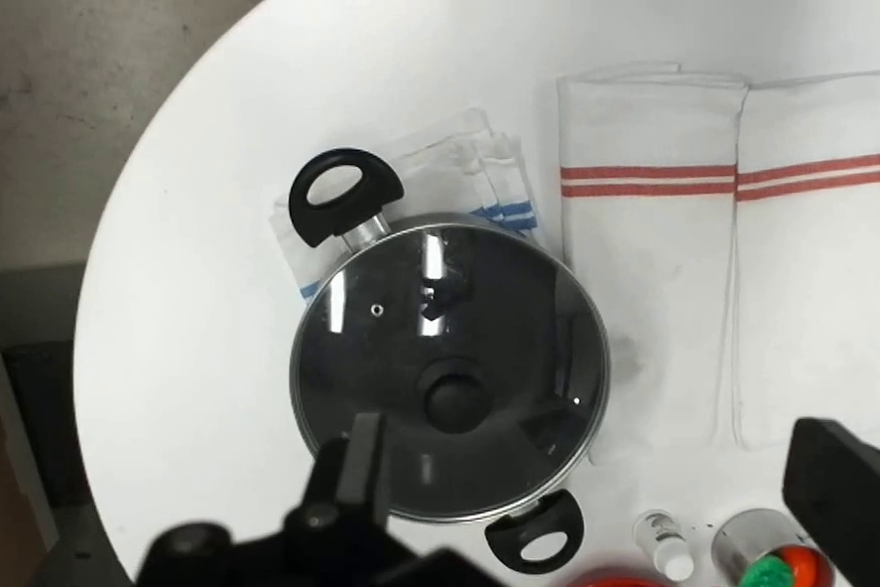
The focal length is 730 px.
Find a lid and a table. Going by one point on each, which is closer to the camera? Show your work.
Lid: pixel (457, 318), depth ≈ 54.0 cm
Table: pixel (190, 327), depth ≈ 65.6 cm
Depths: 54.0 < 65.6
Closer to the camera: lid
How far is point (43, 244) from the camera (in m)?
1.299
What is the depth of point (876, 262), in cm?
66.2
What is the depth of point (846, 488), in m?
0.139
